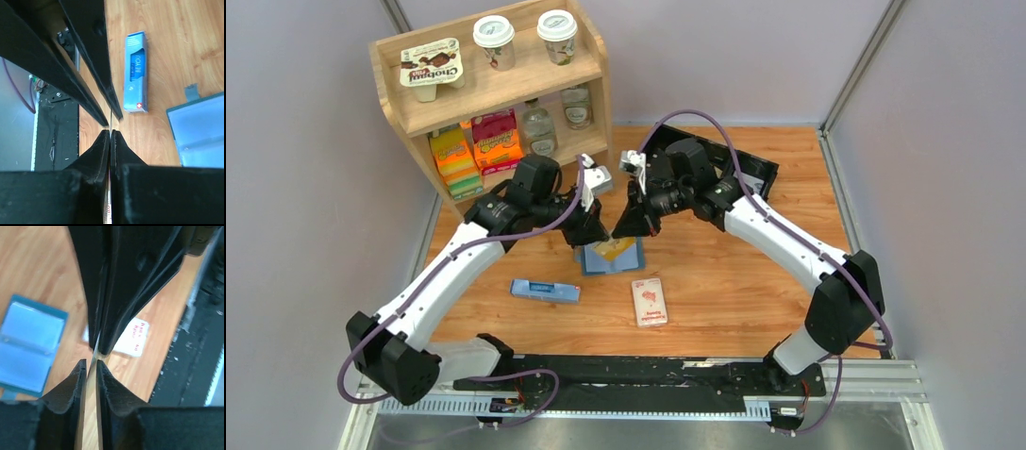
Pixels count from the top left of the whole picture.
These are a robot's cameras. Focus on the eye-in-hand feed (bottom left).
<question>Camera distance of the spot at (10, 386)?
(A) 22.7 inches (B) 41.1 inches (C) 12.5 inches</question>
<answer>C</answer>
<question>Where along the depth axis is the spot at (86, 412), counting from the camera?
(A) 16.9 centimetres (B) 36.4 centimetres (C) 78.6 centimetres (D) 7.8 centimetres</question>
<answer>B</answer>
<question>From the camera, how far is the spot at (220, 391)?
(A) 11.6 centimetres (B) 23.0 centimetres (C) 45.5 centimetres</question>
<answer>C</answer>
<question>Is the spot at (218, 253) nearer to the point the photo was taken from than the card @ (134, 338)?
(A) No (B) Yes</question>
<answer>A</answer>
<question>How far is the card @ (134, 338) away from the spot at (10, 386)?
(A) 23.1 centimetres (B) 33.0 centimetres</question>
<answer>A</answer>
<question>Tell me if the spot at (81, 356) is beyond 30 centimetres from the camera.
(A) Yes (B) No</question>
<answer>A</answer>
